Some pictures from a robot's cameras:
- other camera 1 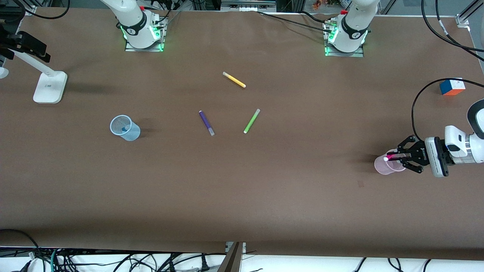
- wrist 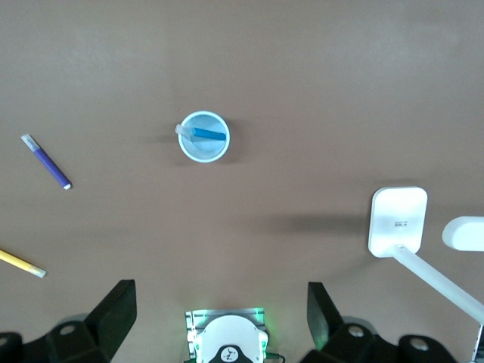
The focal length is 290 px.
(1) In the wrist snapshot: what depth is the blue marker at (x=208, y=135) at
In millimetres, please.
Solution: around 558 mm
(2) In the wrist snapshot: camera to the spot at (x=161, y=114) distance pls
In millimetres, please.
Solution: around 596 mm
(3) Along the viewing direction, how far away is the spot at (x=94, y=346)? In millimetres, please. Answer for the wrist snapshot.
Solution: around 103 mm
